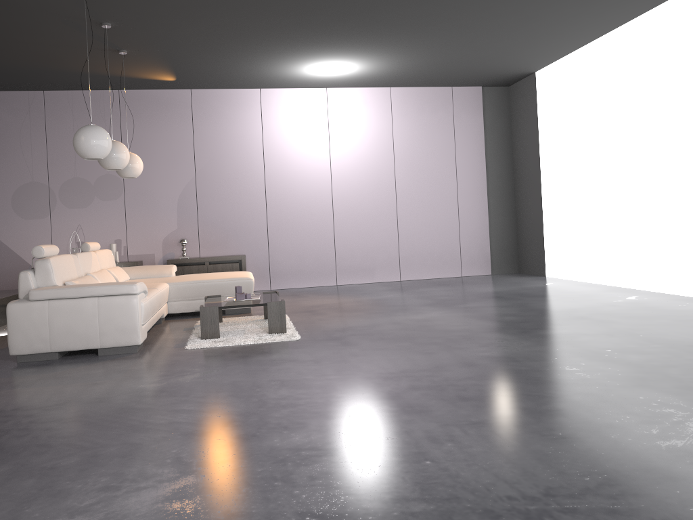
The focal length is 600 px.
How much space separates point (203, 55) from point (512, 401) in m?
5.71

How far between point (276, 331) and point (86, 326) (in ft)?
4.80

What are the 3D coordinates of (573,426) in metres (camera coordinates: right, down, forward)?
(0.94, 0.81, 2.48)

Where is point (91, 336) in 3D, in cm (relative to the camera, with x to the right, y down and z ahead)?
(-191, 79, 448)

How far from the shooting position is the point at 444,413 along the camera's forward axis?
2735 millimetres

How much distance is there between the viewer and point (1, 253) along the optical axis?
8.27 m

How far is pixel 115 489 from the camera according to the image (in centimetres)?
209

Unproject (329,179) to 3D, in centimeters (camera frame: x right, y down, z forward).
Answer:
(-25, -78, 909)

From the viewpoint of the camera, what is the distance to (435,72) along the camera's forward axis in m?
8.47

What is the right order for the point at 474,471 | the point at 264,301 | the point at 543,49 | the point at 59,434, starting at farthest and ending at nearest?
the point at 543,49
the point at 264,301
the point at 59,434
the point at 474,471

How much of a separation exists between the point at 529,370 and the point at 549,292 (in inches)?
148

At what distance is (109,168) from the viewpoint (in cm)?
585

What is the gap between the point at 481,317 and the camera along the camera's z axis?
17.7 ft

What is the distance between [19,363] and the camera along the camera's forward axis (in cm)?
438

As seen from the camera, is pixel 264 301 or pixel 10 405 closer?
pixel 10 405

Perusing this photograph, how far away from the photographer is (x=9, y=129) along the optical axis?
8292 millimetres

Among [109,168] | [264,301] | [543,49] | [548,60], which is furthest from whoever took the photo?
[548,60]

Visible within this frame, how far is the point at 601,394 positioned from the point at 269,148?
22.3ft

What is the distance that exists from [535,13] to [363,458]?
5420 millimetres

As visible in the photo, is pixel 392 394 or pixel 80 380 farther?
pixel 80 380

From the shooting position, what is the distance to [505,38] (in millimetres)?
7062

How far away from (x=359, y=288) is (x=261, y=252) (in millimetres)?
1593

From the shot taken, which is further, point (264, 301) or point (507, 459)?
point (264, 301)
